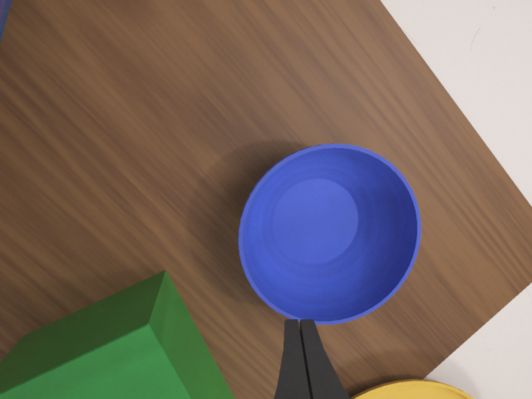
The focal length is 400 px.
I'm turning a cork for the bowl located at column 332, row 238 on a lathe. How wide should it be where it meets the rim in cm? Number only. 8
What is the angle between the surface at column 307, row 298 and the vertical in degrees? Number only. 30
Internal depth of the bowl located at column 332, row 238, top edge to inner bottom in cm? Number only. 3
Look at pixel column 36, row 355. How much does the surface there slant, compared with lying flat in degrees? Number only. 90
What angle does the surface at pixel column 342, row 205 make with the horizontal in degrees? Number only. 0
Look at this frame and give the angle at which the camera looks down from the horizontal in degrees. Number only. 77
